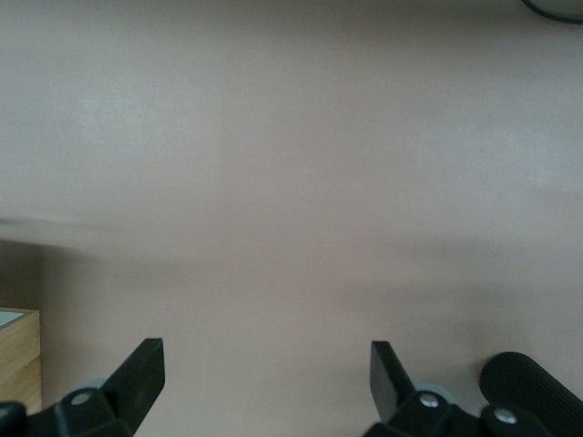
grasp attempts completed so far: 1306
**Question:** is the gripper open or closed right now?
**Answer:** the gripper is open, with a wide gap between its two jaws.

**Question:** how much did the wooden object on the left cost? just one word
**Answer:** unknown

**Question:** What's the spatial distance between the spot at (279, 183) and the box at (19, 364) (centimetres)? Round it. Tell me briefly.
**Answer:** ~46 centimeters

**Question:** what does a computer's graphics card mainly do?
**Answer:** it renders the images and video that get shown on the screen.

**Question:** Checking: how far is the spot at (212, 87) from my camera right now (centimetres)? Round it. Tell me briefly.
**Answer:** The spot at (212, 87) sits about 50 centimeters away.

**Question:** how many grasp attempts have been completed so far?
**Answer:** 1306 grasp attempts

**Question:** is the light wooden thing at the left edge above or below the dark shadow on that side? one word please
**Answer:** below

